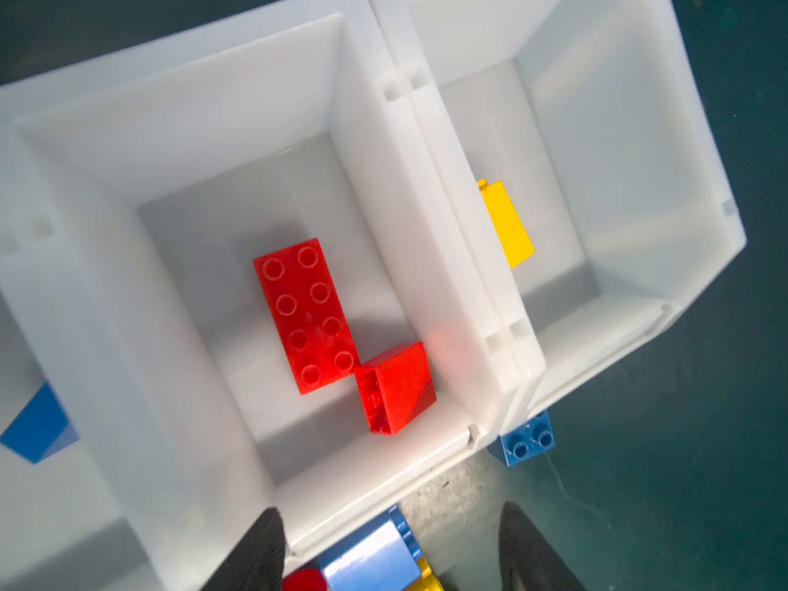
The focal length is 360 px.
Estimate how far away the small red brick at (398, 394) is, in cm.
16.8
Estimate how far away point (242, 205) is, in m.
0.182
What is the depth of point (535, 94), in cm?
21.2
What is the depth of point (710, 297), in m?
0.250
